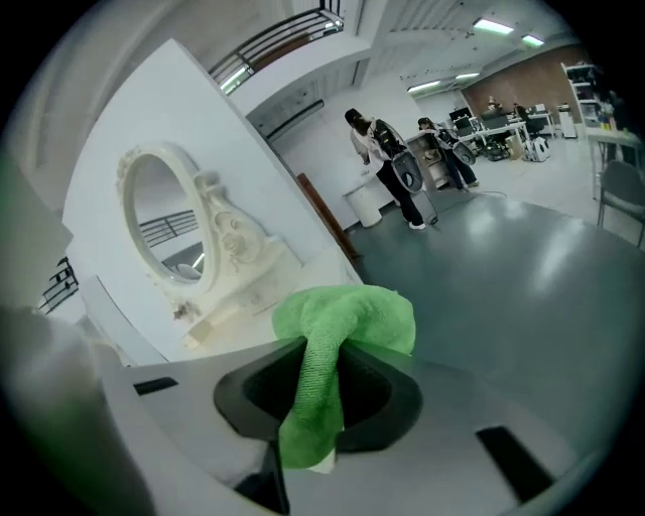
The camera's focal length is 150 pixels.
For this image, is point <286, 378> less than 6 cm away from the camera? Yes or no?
no
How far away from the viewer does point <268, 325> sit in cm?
30.2
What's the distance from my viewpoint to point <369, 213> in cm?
251.2
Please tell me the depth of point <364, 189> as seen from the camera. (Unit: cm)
243.9
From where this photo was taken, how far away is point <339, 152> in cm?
247.3
